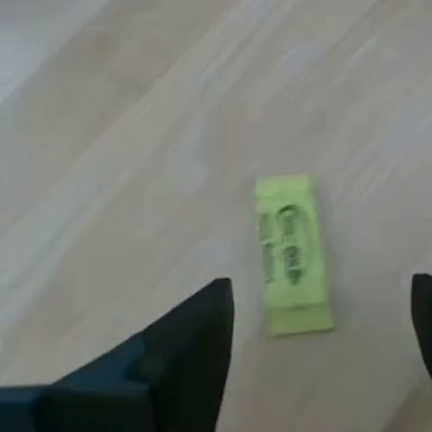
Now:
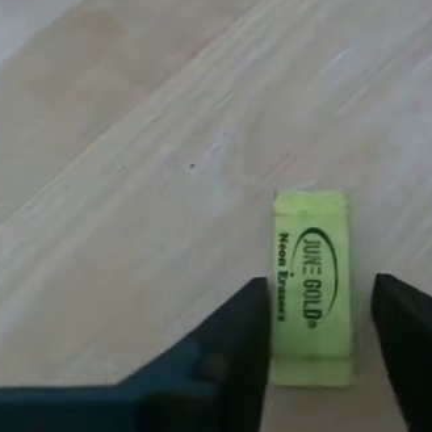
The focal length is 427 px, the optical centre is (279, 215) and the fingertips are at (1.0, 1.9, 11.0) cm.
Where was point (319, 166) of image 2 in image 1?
[274, 144]
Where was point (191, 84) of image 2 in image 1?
[171, 88]
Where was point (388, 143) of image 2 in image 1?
[328, 120]
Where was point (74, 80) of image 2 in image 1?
[79, 92]
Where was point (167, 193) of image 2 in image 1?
[154, 177]
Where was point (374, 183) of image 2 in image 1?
[319, 153]
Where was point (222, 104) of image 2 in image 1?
[196, 102]
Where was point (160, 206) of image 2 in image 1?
[149, 188]
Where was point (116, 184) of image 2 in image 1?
[113, 174]
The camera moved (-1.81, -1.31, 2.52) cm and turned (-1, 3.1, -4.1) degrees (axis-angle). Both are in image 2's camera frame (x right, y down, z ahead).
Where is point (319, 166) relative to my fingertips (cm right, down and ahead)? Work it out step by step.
Match in image 1: (274, 144)
Lens distortion: small
With the camera's turn undone = (274, 144) rotated by (1, -3.1, 4.1) degrees = (256, 135)
Parallax in x = 256 - 319 = -63 px
Pixels from centre = 256 - 279 = -23 px
Depth = (focal length * move right - pixels from centre * move ahead) / parallax = (427 * (-1.81) - (-23) * 2.52) / (-63) = (-772.87 - (-57.96)) / (-63) = -714.91 / (-63) = 11.3 cm
Right of the camera = (x - centre x) * depth / focal length = (319 - 279) * 11.3 / 427 = 1.1 cm
Down from the camera = (y - centre y) * depth / focal length = (166 - 215) * 11.3 / 427 = -1.3 cm
Offset = (right, down, depth) - fingertips = (1.1, -1.3, 11.3) - (1.0, 1.9, 11.0) = (0.1, -3.2, 0.3) cm
Would the fingertips close on that exact spot? no
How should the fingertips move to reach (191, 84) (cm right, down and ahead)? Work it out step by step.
Match in image 1: (171, 88)
Lens distortion: small
With the camera's turn undone = (171, 88) rotated by (1, -3.1, 4.1) degrees = (155, 69)
Parallax in x = 155 - 191 = -36 px
Pixels from centre = 155 - 279 = -124 px
Depth = (focal length * move right - pixels from centre * move ahead) / parallax = (427 * (-1.81) - (-124) * 2.52) / (-36) = (-772.87 - (-312.48)) / (-36) = -460.39 / (-36) = 12.8 cm
Right of the camera = (x - centre x) * depth / focal length = (191 - 279) * 12.8 / 427 = -2.6 cm
Down from the camera = (y - centre y) * depth / focal length = (84 - 215) * 12.8 / 427 = -3.9 cm
Offset = (right, down, depth) - fingertips = (-2.6, -3.9, 12.8) - (1.0, 1.9, 11.0) = (-3.6, -5.8, 1.8) cm
Would the fingertips close on that exact spot? no
